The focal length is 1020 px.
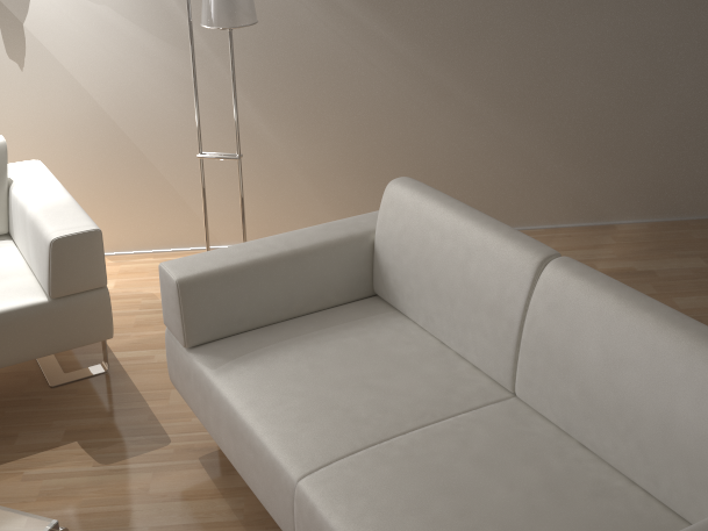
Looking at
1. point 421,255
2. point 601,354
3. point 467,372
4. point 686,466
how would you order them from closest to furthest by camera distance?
point 686,466 < point 601,354 < point 467,372 < point 421,255

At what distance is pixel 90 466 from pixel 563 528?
4.98 ft

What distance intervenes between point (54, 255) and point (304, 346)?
90 cm

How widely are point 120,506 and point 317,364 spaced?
2.26 ft

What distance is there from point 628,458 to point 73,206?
2.00 metres

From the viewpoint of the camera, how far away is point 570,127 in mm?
4435

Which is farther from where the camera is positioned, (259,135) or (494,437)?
(259,135)

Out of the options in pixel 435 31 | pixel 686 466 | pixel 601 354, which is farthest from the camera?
pixel 435 31

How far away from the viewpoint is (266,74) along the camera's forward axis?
13.9ft

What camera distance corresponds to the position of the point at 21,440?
127 inches

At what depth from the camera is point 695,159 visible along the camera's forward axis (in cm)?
454

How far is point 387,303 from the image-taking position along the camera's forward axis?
10.2 ft

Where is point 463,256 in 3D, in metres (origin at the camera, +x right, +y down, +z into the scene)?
(0.29, -0.03, 2.74)

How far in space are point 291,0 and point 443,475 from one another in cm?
241

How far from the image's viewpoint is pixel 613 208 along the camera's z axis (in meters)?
4.60

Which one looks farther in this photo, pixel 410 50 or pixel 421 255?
pixel 410 50

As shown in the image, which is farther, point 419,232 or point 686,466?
point 419,232

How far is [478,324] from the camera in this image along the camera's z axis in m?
2.69

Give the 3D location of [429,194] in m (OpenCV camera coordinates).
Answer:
(0.22, -0.20, 2.94)

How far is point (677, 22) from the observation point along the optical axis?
4.28m

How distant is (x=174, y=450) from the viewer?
316 cm

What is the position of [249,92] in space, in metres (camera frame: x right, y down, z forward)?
(-0.44, -0.73, 4.27)

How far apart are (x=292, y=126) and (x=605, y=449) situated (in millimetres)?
2380
